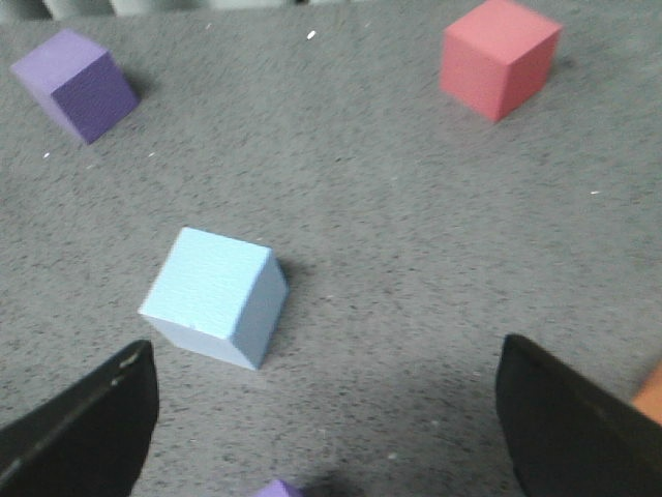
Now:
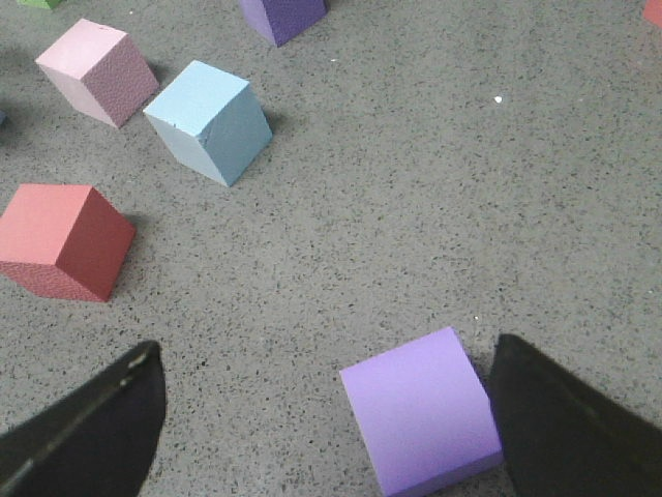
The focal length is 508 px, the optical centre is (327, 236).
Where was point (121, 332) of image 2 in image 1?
out of view
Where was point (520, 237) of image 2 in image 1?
[351, 332]
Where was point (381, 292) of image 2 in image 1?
[217, 419]
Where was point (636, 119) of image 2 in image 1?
[444, 193]
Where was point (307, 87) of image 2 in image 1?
[124, 188]
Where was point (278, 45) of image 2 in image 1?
[89, 142]
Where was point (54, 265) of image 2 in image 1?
out of view
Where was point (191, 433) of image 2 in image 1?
out of view
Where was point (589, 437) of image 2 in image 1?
on the gripper
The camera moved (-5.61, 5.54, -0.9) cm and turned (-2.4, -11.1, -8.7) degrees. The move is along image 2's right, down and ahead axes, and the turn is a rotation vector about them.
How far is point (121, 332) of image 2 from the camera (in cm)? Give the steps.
In image 1: out of view, so can't triangulate
Estimated depth ≈ 35.8 cm
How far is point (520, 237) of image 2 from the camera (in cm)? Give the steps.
In image 1: (351, 332)
Lens distortion: small
Without the rotation = (351, 332) rotated by (2.4, 11.1, 8.7) degrees = (437, 322)
Disparity in y = 322 - 237 = 85 px
Pixels from centre = 322 - 236 = 86 px
Depth = (focal length · move down - pixels from centre · move ahead) / disparity = (508 · 5.54 - 86 · (-0.9)) / 85 = (2814.32 - (-77.4)) / 85 = 2891.72 / 85 = 34.0 cm
